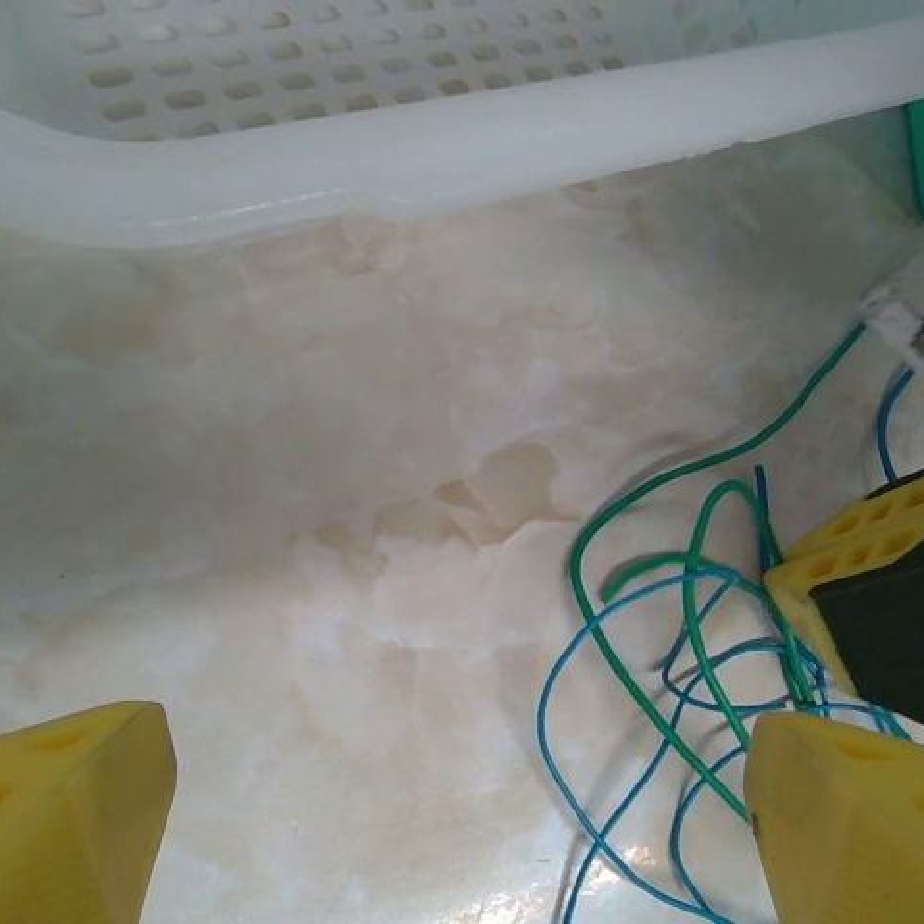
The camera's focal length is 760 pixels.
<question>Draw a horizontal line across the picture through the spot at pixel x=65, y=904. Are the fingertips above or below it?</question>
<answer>above</answer>
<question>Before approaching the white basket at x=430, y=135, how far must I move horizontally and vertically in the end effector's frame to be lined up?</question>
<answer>left 0.2 inches, up 2.6 inches</answer>
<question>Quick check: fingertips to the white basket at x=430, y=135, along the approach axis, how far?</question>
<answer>1.9 inches</answer>
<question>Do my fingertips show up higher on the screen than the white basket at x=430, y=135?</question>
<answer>no</answer>
